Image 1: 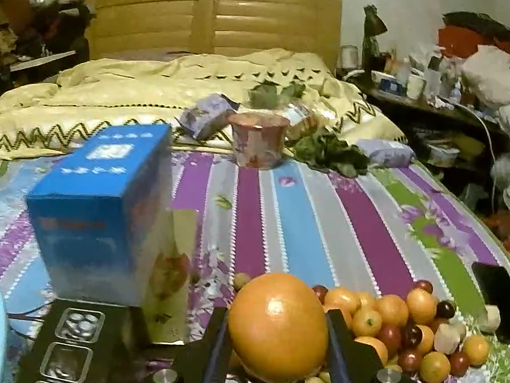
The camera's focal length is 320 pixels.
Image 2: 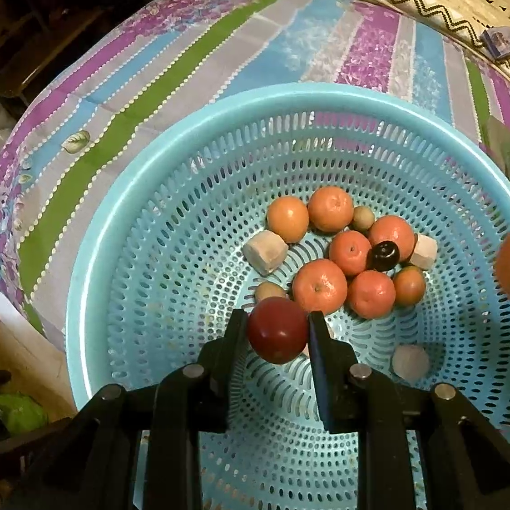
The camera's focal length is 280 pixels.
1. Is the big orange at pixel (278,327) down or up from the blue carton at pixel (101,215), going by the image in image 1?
Down
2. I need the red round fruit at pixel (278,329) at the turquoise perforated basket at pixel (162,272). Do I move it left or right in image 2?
Left
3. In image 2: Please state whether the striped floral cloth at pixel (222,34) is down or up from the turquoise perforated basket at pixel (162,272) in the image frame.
Up
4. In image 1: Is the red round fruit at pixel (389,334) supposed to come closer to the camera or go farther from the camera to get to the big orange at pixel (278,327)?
Closer
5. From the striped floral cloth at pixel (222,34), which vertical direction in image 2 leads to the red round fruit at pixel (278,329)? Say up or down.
Down
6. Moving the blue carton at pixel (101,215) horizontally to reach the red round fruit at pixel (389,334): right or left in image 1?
Right
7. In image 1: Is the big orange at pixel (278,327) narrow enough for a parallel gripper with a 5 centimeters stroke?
Yes
